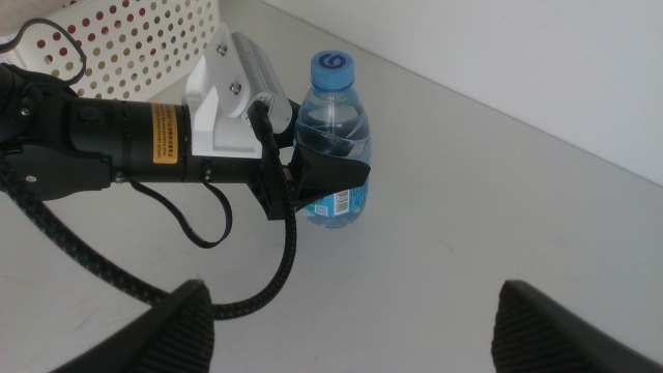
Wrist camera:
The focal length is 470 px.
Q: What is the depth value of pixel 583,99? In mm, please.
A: 485 mm
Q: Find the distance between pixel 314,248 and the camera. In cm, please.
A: 42.5 cm
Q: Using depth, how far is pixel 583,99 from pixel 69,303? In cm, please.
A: 51.9 cm
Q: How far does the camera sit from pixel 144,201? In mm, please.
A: 460 mm
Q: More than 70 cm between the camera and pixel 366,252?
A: no
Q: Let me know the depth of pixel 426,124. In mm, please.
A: 548 mm
